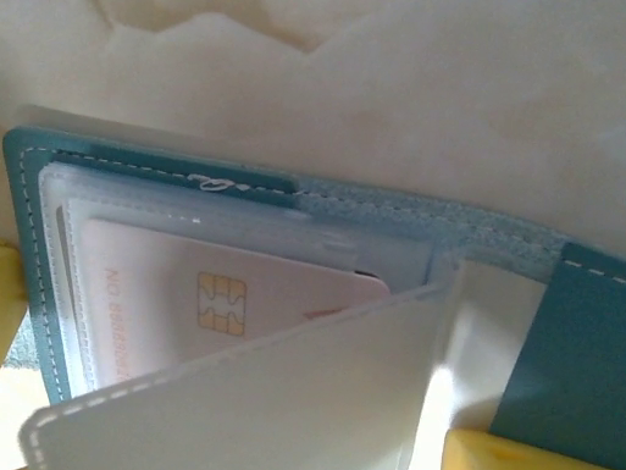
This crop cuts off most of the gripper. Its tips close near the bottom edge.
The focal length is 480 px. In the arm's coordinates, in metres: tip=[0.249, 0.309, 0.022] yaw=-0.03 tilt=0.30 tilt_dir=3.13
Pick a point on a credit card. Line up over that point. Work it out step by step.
Credit card: pixel (162, 299)
Where the gripper would land: (306, 452)
Error right in the image ≈ -0.029 m
Error up in the image ≈ 0.028 m
Image right, in the arm's axes = (cos(yaw), sin(yaw)) = (cos(-0.03), sin(-0.03)) = (1.000, -0.030)
Image up, in the arm's axes = (-sin(yaw), cos(yaw)) = (0.030, 1.000)
Move = error right × image right + error up × image up = -0.029 × (1.000, -0.030) + 0.028 × (0.030, 1.000) = (-0.028, 0.029) m
Target = tip + move = (0.249, 0.309) + (-0.028, 0.029) = (0.221, 0.338) m
Length of the move = √((-0.028)² + 0.029²) = 0.040 m
Lined up already (within 0.02 m)? 0.040 ≥ 0.02, so no
